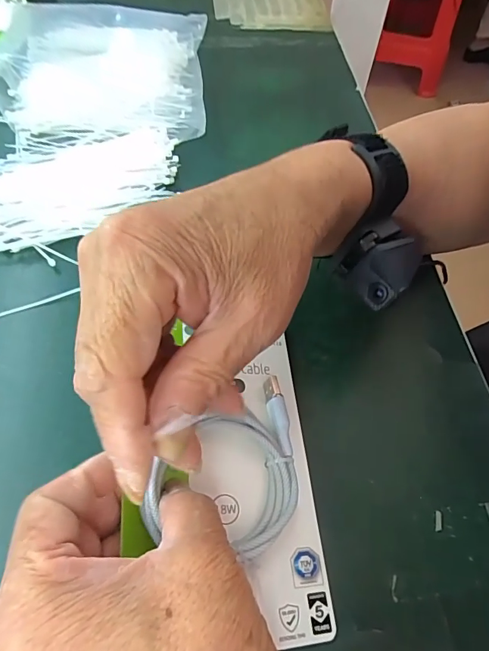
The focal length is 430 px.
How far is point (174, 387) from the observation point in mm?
154

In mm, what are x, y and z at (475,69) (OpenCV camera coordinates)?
(971, -1058, 1870)

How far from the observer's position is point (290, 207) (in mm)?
174

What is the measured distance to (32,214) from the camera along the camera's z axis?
12.57 inches

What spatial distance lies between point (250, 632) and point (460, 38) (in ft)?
7.037

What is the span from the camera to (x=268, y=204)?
0.555 ft

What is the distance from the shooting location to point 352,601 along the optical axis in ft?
0.657

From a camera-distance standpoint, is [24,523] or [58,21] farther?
[58,21]

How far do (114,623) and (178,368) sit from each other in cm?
8.4

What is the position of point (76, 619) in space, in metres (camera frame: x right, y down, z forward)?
(-0.051, 0.090, 0.124)

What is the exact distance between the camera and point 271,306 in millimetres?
161

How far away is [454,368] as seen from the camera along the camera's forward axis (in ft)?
0.887

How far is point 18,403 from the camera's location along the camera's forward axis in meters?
0.253

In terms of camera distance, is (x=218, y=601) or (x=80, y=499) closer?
(x=218, y=601)

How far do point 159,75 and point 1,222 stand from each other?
198 mm

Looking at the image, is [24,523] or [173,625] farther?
[24,523]

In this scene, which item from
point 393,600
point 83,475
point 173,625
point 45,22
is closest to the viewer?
point 173,625

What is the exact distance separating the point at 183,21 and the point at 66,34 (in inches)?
4.44

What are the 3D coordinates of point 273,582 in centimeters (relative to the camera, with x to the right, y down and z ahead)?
(1.5, 12.7, 19.9)

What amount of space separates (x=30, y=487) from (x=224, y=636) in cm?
14.8

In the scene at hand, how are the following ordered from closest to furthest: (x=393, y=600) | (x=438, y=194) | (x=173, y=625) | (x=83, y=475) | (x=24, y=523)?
(x=173, y=625) < (x=24, y=523) < (x=83, y=475) < (x=393, y=600) < (x=438, y=194)

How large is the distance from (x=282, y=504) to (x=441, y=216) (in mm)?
207

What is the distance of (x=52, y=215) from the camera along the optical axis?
12.64 inches
